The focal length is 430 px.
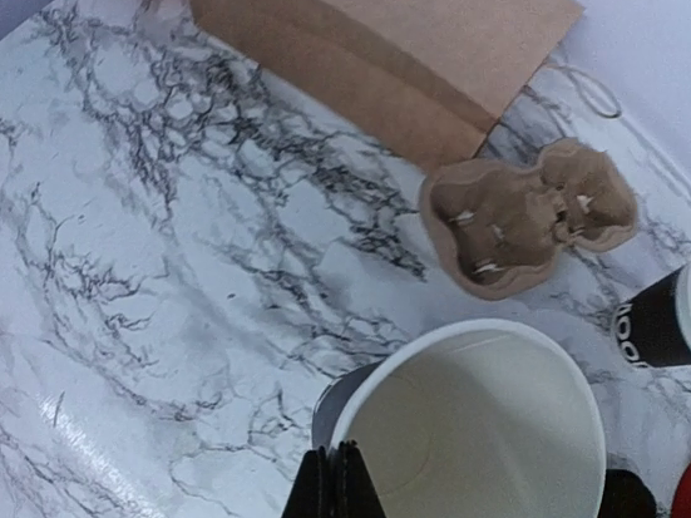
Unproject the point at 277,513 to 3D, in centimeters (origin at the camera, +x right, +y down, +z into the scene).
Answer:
(-4.4, 17.2, 25.6)

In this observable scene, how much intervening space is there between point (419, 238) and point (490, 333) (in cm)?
23.1

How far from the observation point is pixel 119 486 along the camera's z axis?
245 mm

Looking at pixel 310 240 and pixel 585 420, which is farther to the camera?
pixel 310 240

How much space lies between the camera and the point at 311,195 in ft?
1.106

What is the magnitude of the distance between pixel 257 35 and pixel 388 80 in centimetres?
13.1

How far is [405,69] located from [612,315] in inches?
10.83

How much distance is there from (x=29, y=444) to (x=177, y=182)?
24.0 centimetres

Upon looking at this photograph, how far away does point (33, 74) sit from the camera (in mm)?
349

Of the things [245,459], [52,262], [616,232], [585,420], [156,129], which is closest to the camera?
[585,420]

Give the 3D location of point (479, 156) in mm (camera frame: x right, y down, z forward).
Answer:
(122, -92, 372)

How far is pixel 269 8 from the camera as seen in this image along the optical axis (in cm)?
30.7

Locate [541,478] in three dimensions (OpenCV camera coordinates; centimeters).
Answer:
(6.5, 7.2, 12.0)

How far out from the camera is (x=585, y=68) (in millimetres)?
433

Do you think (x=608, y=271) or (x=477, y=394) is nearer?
(x=477, y=394)

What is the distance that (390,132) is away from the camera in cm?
34.3

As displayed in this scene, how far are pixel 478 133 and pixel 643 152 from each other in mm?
277

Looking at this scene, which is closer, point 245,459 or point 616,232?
point 245,459

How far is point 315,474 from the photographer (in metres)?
0.080

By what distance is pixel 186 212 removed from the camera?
31.9 centimetres

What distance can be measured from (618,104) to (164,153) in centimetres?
50.5

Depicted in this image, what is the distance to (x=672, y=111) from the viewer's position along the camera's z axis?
0.385 m

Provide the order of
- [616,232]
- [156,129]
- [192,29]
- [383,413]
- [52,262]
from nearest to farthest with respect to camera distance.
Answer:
[383,413] < [52,262] < [616,232] < [156,129] < [192,29]
